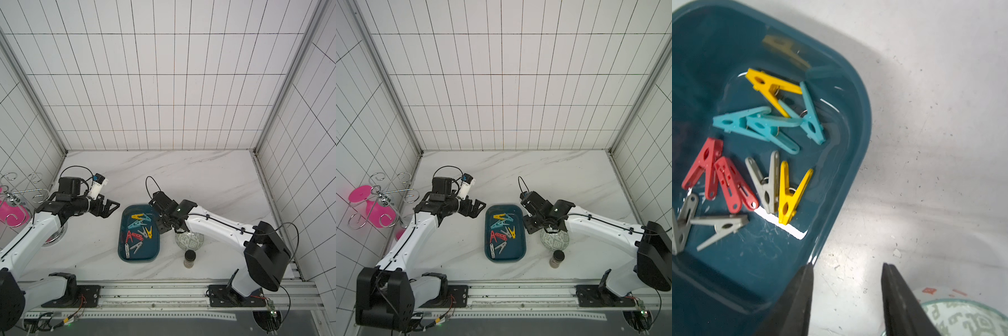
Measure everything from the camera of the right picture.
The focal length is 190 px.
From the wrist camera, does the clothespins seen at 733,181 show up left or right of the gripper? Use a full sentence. To line up with the clothespins seen at 733,181, the gripper must shift left.
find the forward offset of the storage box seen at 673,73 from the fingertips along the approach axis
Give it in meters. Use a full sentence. Measured along the approach axis, the fingertips are short of the storage box seen at 673,73 by 0.095 meters.
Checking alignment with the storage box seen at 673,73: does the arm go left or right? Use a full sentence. To reach the storage box seen at 673,73, the hand has to go left.
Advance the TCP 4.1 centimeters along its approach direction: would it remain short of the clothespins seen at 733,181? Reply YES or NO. YES
